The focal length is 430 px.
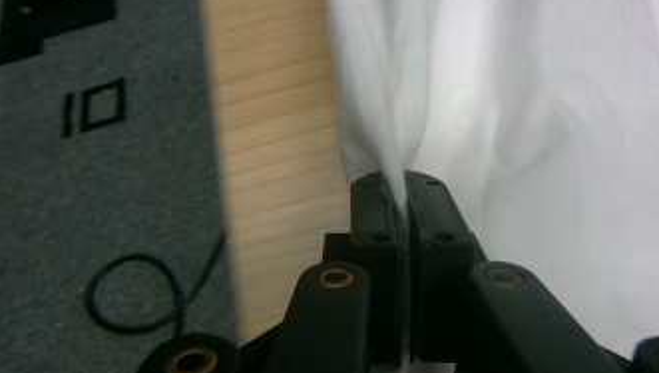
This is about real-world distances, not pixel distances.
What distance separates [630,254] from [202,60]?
1.00 metres

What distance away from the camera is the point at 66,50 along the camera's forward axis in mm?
1075

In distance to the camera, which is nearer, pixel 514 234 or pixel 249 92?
pixel 514 234

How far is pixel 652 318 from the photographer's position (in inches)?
4.08

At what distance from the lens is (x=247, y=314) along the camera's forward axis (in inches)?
4.88

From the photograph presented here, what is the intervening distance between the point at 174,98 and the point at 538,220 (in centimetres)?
94.2

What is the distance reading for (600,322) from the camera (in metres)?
0.11

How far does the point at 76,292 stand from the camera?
0.79 meters

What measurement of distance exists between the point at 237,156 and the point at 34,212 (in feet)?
3.02

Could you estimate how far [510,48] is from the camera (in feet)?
0.48

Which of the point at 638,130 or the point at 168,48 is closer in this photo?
the point at 638,130

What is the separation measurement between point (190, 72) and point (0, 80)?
18.83 inches

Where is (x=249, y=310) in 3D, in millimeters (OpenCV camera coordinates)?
(-23, 35, 124)

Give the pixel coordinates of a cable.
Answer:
[146,290]

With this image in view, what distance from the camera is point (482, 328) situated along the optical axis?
0.209 ft

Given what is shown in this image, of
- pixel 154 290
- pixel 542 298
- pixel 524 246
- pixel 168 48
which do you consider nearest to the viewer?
pixel 542 298

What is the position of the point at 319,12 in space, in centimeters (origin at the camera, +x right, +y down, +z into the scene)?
(-0.4, -6.5, 16.4)

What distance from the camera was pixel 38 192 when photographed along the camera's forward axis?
89.8cm
